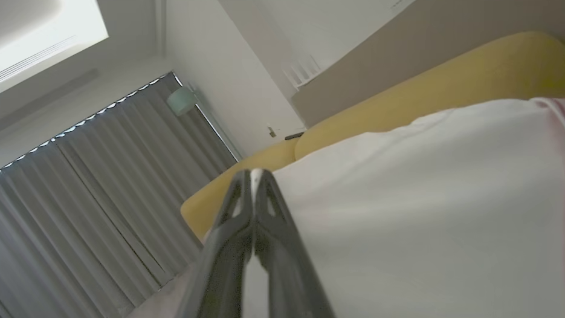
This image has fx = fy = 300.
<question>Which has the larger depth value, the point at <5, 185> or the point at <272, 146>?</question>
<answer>The point at <5, 185></answer>
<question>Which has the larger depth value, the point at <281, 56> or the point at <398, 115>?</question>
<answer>The point at <281, 56></answer>
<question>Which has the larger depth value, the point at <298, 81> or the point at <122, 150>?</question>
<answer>The point at <122, 150></answer>
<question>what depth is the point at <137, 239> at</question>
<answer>3.17 m</answer>
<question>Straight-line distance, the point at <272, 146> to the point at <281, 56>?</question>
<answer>0.60 m</answer>
